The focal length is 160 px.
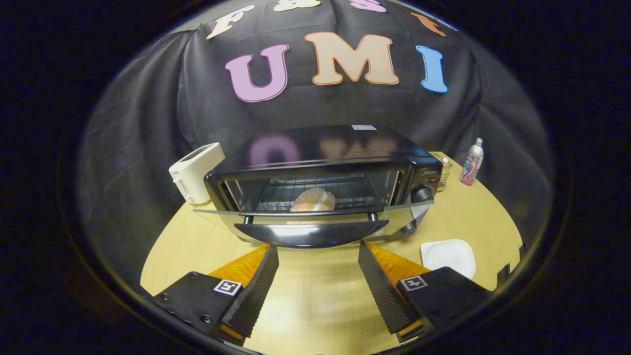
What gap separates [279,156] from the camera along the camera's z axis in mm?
215

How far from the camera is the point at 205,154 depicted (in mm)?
409

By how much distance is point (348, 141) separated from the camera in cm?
24.7

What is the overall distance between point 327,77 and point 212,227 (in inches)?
26.89

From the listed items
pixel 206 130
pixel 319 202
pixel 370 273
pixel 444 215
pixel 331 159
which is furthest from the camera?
pixel 206 130

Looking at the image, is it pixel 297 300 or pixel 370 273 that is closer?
pixel 370 273

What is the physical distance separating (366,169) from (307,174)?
0.07 meters

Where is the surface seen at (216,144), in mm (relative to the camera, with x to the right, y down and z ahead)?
(-354, -156, 464)

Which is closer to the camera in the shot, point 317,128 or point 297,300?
point 297,300

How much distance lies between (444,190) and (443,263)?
30.1 cm

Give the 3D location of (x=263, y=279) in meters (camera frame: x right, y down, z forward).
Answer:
(-0.039, 0.078, 0.090)

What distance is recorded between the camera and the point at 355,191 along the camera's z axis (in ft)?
1.20

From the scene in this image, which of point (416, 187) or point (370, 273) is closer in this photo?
point (370, 273)

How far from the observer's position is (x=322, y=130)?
31.3cm

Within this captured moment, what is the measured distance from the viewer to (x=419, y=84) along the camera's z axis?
0.46m

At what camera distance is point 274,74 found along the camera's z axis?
472 millimetres

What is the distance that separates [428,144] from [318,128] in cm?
63.4

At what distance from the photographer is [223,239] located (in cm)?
31.0

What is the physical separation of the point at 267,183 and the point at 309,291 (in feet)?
0.95

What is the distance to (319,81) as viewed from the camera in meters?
0.49

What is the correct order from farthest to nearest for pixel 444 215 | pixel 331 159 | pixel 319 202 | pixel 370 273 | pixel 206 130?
pixel 206 130 → pixel 444 215 → pixel 319 202 → pixel 331 159 → pixel 370 273

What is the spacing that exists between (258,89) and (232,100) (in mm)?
132

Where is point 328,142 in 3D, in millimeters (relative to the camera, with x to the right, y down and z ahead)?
(14, -74, 245)
